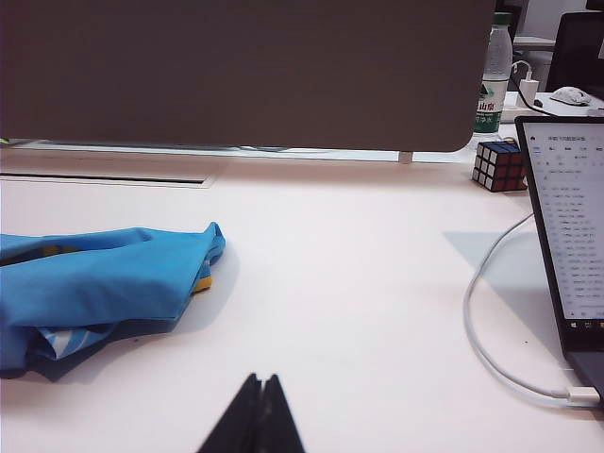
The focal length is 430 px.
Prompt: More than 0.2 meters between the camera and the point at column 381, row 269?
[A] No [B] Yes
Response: [B]

